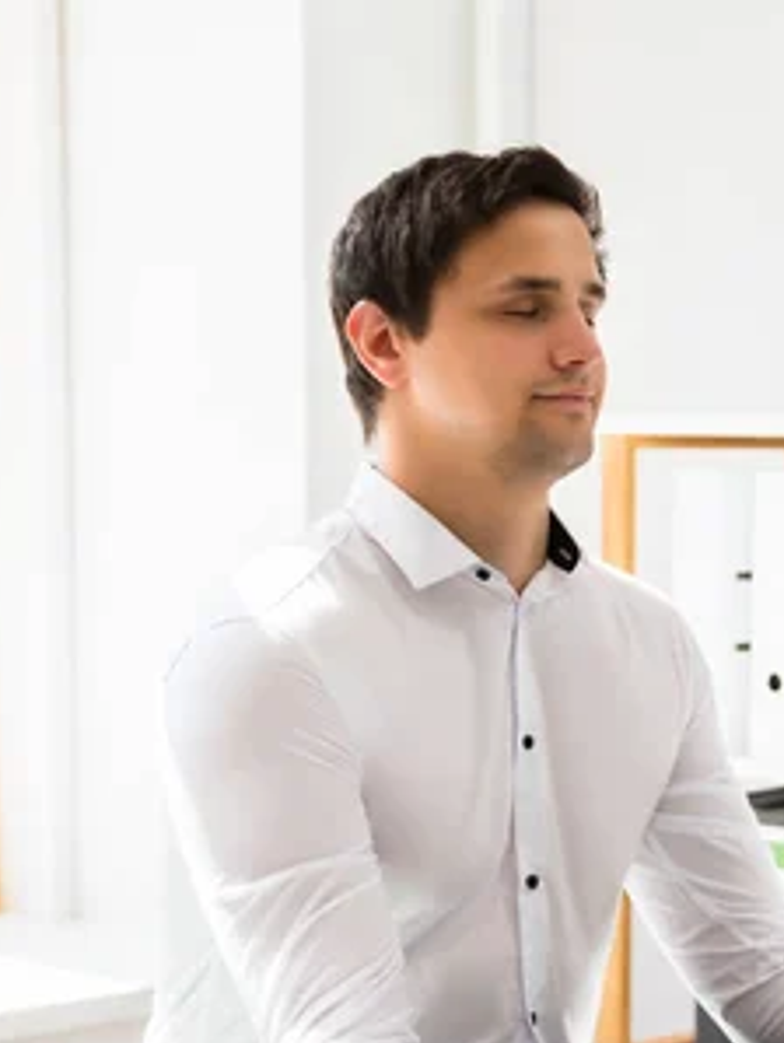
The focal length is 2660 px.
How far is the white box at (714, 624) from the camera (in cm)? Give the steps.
Edge pixels: (742, 465), (733, 755)
Physical span ~ 30.0 cm
Span in the image = sqrt((742 - 733)**2 + (755 - 465)**2) = 290 px
Depth = focal length * physical span / span in the image = 2660 * 30.0 / 290 = 275.2 cm
